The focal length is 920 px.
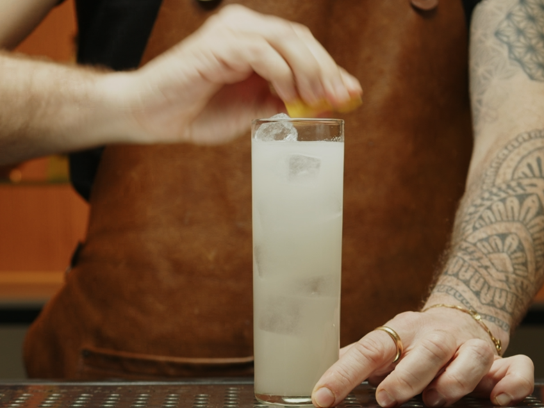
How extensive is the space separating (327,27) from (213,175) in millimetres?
255

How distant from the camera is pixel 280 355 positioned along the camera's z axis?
2.46 ft

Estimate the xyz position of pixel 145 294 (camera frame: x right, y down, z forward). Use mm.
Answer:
(-165, 118, 1211)

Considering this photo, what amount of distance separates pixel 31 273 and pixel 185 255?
1.18 meters

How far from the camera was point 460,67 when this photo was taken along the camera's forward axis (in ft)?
4.17

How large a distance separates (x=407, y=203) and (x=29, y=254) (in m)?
1.32

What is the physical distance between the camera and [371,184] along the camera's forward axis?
1.21 meters

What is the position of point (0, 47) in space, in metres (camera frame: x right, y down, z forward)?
(-0.33, -0.19, 1.12)

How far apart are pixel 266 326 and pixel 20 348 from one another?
1303 millimetres

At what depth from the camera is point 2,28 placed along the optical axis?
3.65 ft

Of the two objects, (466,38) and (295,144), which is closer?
(295,144)

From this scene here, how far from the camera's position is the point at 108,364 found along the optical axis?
1201mm

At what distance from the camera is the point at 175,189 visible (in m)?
1.21

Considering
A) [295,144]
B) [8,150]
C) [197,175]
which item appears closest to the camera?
[295,144]

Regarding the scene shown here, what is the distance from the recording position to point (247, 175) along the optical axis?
121 cm

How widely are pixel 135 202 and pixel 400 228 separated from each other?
13.9 inches

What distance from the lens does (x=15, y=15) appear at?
1.12 metres

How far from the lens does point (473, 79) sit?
123cm

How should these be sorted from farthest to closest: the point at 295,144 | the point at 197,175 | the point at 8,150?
the point at 197,175
the point at 8,150
the point at 295,144

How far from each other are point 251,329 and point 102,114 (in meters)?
0.41

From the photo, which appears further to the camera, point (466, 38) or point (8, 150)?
point (466, 38)

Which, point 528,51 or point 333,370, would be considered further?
point 528,51

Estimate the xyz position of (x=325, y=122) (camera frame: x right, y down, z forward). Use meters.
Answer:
(0.04, -0.07, 0.73)
